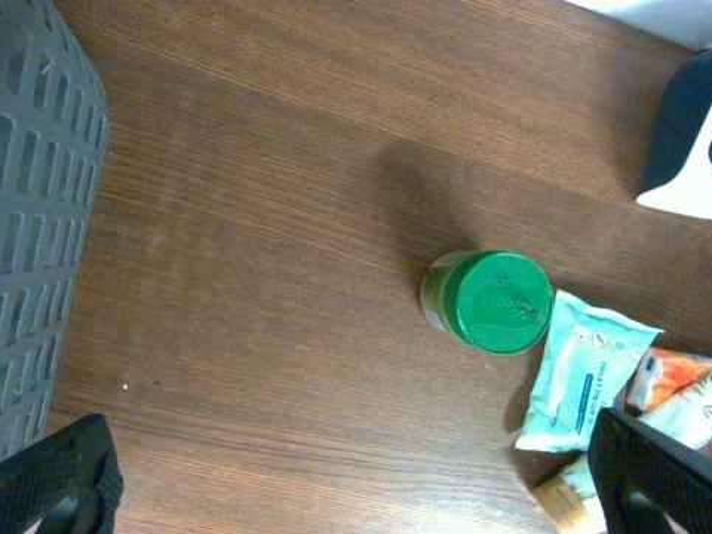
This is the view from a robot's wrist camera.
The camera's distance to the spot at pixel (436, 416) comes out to 38.8 cm.
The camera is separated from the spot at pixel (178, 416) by 35.8 cm.
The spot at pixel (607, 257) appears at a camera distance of 40.7 cm.
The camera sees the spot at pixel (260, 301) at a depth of 36.5 cm.
